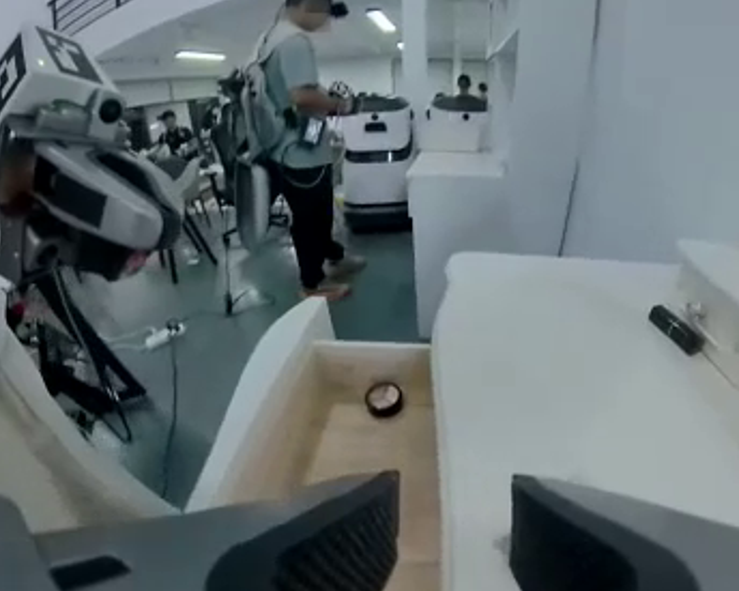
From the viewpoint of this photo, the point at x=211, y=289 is 2.27 meters away.
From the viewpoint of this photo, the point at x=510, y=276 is 0.42 meters away.
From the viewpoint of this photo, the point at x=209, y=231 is 3.25 meters away.
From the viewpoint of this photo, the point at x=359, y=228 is 2.71 meters away.
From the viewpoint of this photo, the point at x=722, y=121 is 0.30 meters away.
